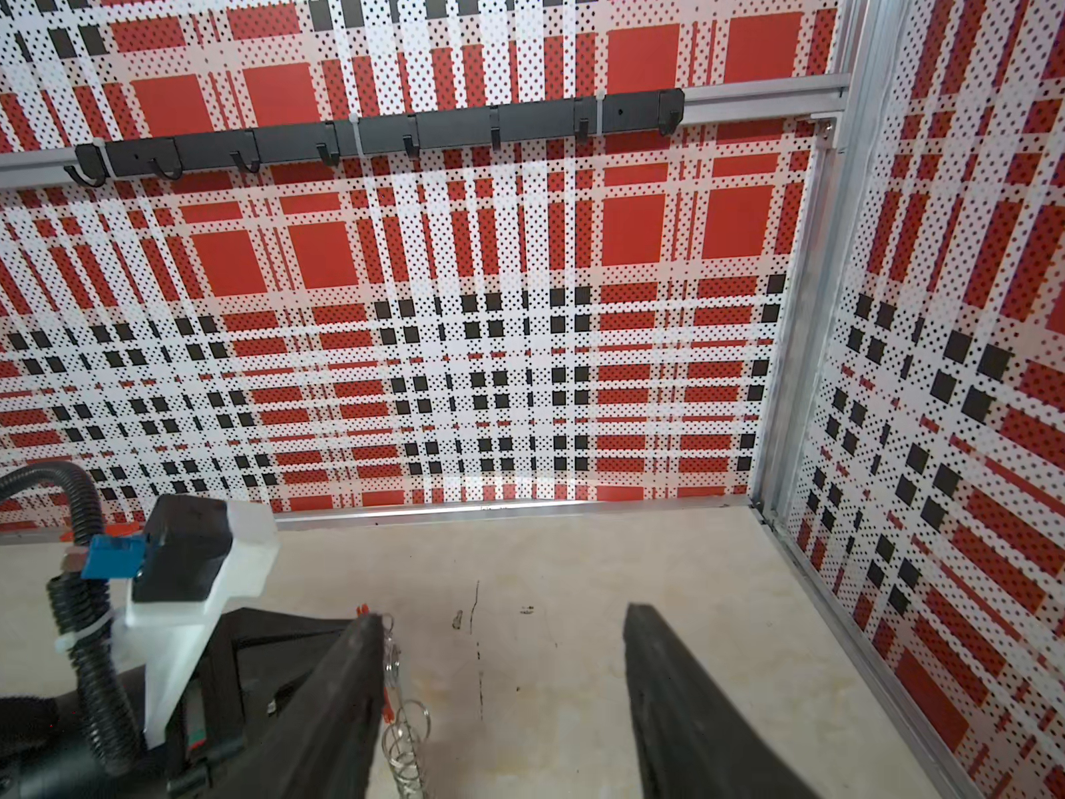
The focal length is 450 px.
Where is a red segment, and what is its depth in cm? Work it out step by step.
Location: (639, 48)
Edges: (607, 61), (677, 56)
Size in pixels = √((677 − 607)² + (61 − 56)²) = 70 px
Actual size ≈ 6.7 cm
Depth = focal length × actual size ÷ size in pixels = 450 × 6.7 ÷ 70 = 43.1 cm
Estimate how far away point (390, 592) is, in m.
0.525
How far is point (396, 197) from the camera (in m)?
0.500
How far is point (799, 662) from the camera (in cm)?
41.8
